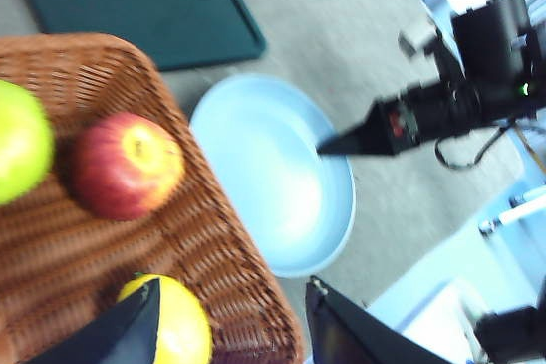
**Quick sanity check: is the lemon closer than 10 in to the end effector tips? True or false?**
true

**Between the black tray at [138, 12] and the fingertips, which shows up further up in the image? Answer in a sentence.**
In the image, the black tray at [138, 12] appears further up.

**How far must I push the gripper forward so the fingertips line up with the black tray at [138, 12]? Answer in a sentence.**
The fingertips would draw even with the black tray after a forward move of 15.3 in.

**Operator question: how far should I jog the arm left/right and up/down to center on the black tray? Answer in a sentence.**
The in-plane displacement between the gripper axis and the black tray amounts to 3.9 in left and 3.5 in up.

